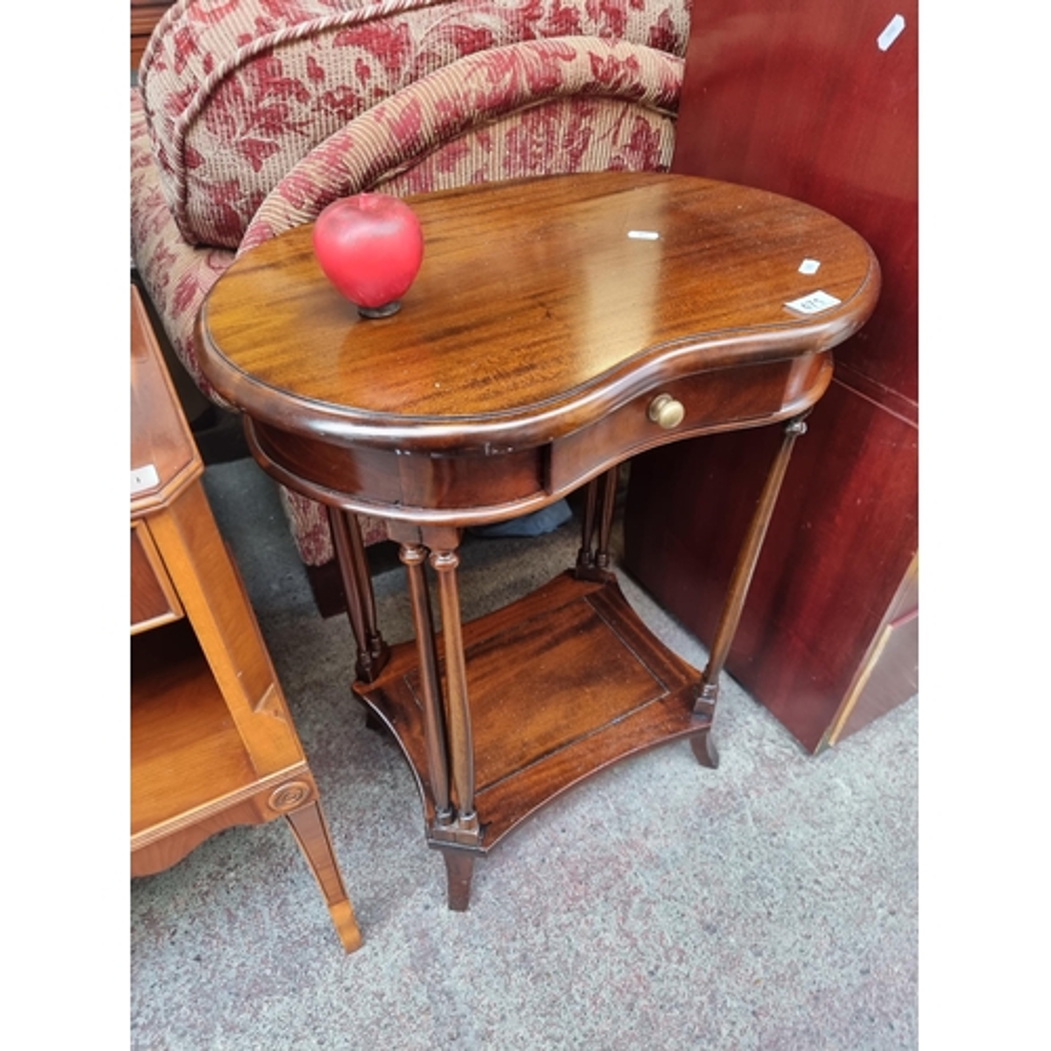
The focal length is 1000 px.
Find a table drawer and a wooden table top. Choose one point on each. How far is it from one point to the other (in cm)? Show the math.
Table drawer: pixel (150, 585), depth ≈ 72.2 cm
Wooden table top: pixel (532, 312), depth ≈ 81.1 cm
Difference in the image plane ≈ 35.1 cm
Depth difference = 81.1 - 72.2 = 8.9 cm
Straight-line distance = √(difference in the image plane² + depth difference²) = √(35.1² + 8.9²) = 36.2 cm
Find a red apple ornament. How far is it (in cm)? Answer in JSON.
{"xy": [368, 251], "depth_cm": 74.8}
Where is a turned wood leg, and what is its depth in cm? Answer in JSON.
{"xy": [457, 738], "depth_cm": 96.2}
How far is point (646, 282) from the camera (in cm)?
85.1
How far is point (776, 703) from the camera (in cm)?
133.8
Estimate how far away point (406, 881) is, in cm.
116.0
